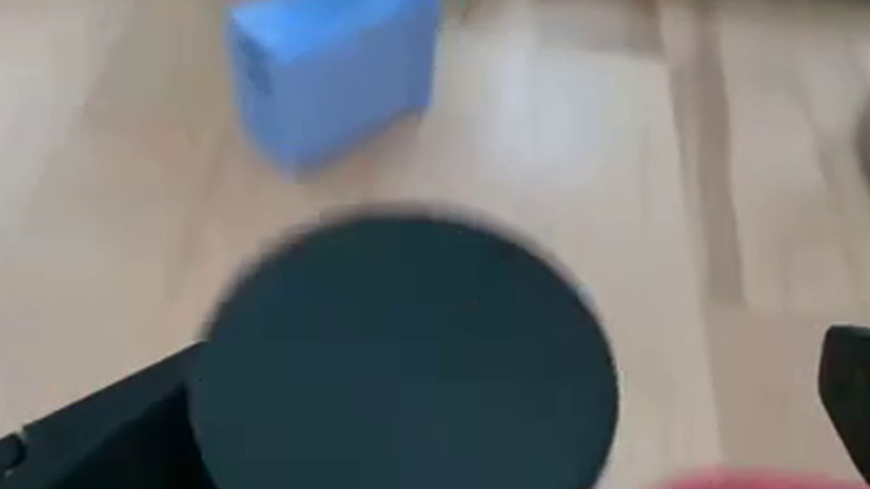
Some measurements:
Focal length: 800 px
Laterally, the black disc at 404,384 lies away from the gripper tips by 0.018 m to the left.
The black disc at 404,384 has a depth from the camera of 0.086 m.
